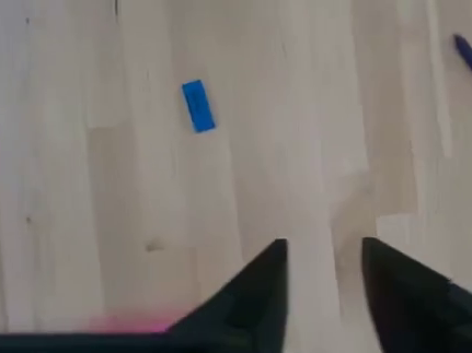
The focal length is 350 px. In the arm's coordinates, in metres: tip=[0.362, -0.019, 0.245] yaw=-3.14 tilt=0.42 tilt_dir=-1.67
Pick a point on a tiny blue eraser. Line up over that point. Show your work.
Tiny blue eraser: at (194, 87)
Spot straight below the gripper: (289, 227)
Error right in the image ≈ -0.097 m
Error up in the image ≈ 0.141 m
Image right, in the arm's axes = (cos(yaw), sin(yaw)) = (cos(-3.14), sin(-3.14)) = (-1.000, -0.002)
Image up, in the arm's axes = (-sin(yaw), cos(yaw)) = (0.002, -1.000)
Move = error right × image right + error up × image up = -0.097 × (-1.000, -0.002) + 0.141 × (0.002, -1.000) = (0.097, -0.141) m
New position = tip + move = (0.362, -0.019) + (0.097, -0.141) = (0.459, -0.160) m
Length of the move = √(0.097² + (-0.141)²) = 0.171 m
Lined up before the move (within 0.02 m)? 0.171 ≥ 0.02, so no
